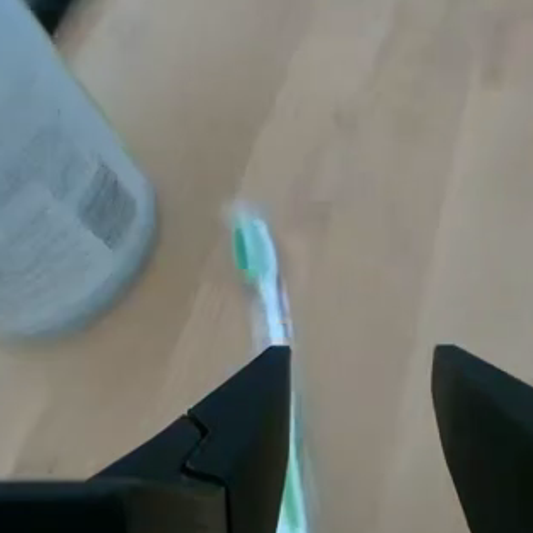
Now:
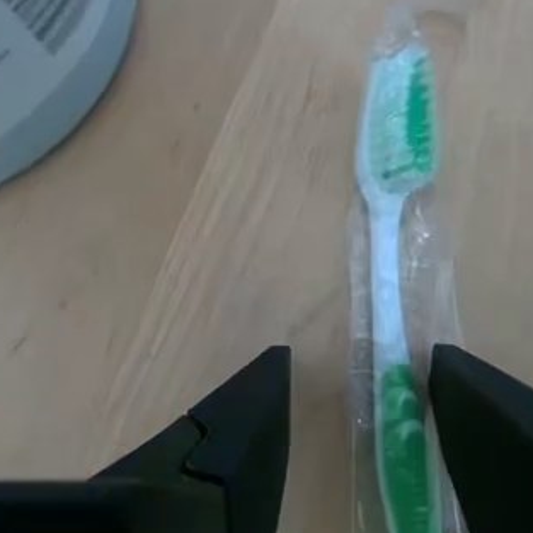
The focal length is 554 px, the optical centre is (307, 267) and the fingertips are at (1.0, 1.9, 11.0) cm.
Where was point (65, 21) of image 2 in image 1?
[118, 239]
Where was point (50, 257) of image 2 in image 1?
[107, 367]
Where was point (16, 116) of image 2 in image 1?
[92, 288]
